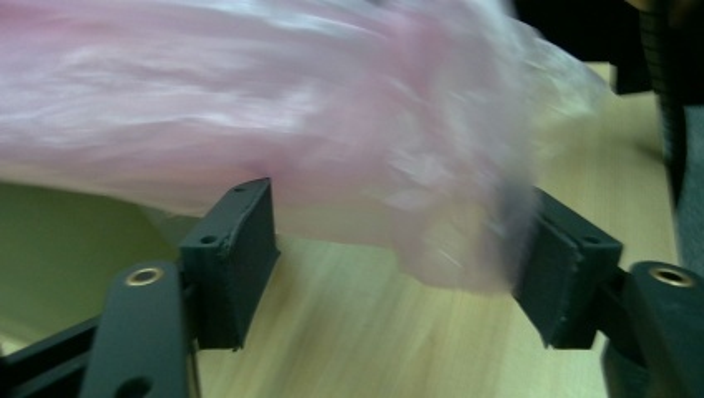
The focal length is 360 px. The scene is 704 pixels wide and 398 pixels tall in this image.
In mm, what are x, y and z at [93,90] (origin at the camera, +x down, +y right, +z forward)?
(-32, -76, 105)

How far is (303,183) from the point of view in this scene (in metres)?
0.108

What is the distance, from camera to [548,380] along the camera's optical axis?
0.603ft

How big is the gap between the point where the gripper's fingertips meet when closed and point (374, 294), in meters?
0.137

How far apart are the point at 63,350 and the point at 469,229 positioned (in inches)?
3.42

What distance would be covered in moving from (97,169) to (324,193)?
0.066 meters

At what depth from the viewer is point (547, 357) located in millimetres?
192

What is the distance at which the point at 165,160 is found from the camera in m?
0.104

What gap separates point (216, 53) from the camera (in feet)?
0.380

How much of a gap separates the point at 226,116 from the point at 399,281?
173 millimetres

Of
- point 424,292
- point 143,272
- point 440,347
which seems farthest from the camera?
point 424,292

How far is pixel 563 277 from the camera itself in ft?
0.232

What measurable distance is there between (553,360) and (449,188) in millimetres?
153

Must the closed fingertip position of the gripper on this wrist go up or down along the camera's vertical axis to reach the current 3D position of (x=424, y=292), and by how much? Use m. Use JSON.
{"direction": "down", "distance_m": 0.053}

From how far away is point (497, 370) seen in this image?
7.55 inches

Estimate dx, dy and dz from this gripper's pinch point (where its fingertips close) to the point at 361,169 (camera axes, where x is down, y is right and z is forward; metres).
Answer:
(-0.016, -0.007, -0.009)

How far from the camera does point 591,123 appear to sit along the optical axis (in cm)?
31.6

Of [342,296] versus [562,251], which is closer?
[562,251]

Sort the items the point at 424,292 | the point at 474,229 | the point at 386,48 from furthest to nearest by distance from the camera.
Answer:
the point at 424,292
the point at 386,48
the point at 474,229

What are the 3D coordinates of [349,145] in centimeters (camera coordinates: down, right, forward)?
(-1.6, -0.1, 10.5)

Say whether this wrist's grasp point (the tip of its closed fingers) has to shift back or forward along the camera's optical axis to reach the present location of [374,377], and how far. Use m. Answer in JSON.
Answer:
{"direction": "forward", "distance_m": 0.088}

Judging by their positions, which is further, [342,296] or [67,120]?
[342,296]

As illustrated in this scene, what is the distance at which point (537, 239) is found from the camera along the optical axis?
8.0cm

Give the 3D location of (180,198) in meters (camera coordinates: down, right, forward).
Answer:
(0.000, -0.055, 0.115)

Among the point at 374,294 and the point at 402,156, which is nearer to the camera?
the point at 402,156

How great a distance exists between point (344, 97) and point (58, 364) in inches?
3.61
